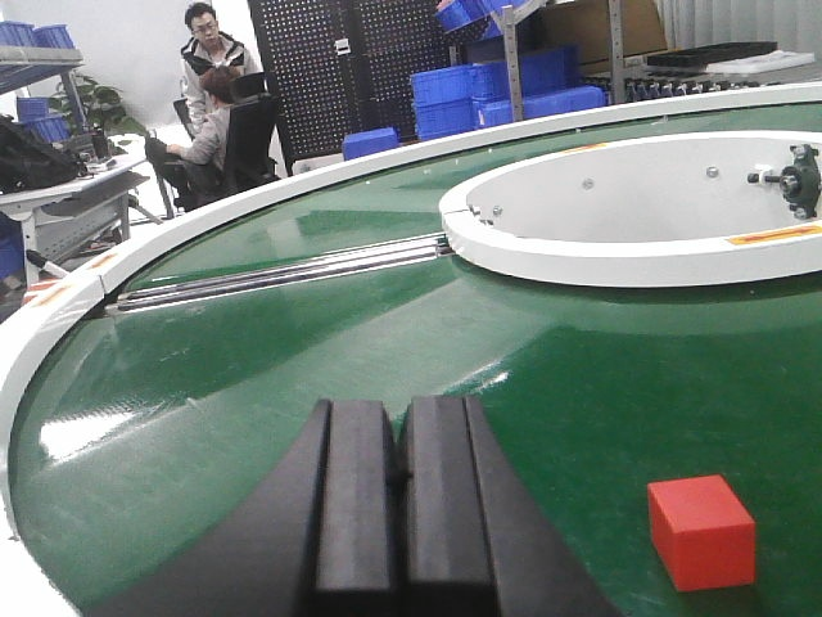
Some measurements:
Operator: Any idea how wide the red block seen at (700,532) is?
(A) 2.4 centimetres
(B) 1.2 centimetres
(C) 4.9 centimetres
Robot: (C)
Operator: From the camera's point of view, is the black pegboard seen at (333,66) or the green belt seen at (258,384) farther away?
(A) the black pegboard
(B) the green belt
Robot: (A)
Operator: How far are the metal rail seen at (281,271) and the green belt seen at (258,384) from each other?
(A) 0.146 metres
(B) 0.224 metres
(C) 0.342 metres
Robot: (C)
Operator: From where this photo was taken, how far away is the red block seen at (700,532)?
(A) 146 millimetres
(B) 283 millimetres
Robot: (B)
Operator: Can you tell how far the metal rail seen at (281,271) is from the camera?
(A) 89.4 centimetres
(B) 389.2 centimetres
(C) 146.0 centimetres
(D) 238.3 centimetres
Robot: (A)
